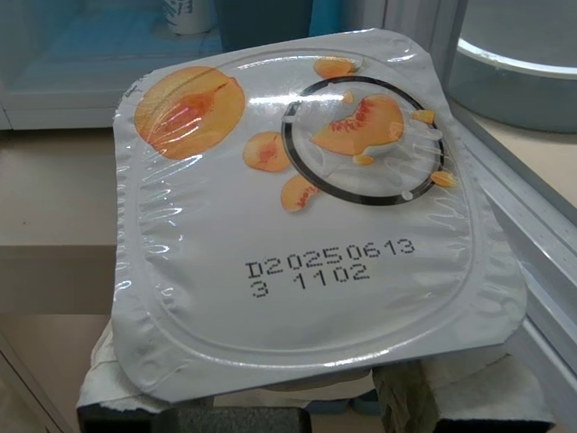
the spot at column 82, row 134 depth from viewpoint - 43.2cm
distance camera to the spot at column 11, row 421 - 65.0cm
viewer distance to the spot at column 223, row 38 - 39.8cm
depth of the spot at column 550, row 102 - 42.4cm
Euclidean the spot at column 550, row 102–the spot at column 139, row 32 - 40.4cm
